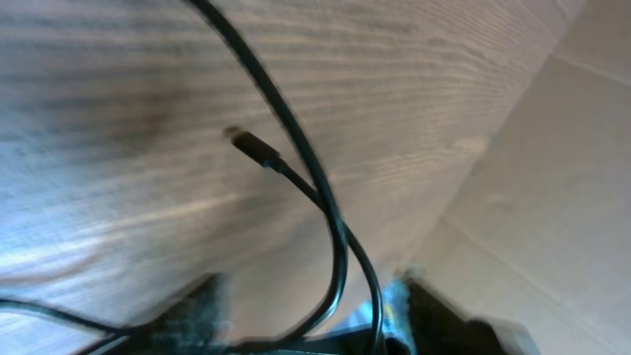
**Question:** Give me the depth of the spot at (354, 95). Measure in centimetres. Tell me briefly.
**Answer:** Looking through the camera, the spot at (354, 95) is about 22.3 centimetres away.

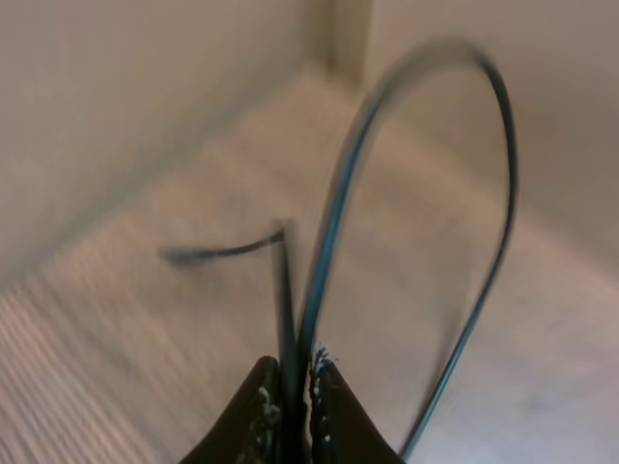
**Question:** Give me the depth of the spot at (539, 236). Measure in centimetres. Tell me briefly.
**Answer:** Looking through the camera, the spot at (539, 236) is about 29.9 centimetres away.

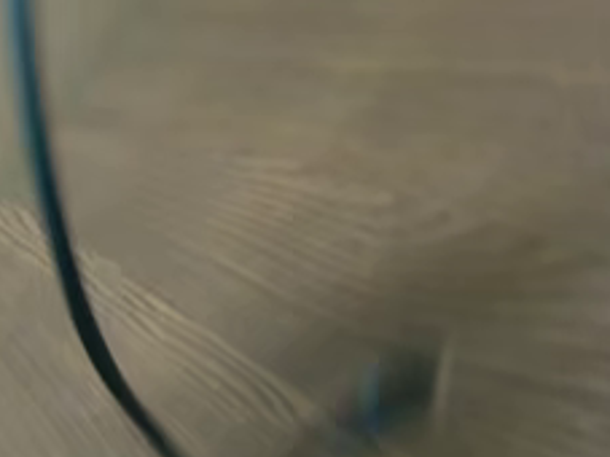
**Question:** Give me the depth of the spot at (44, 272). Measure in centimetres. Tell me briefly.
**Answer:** Looking through the camera, the spot at (44, 272) is about 70.0 centimetres away.

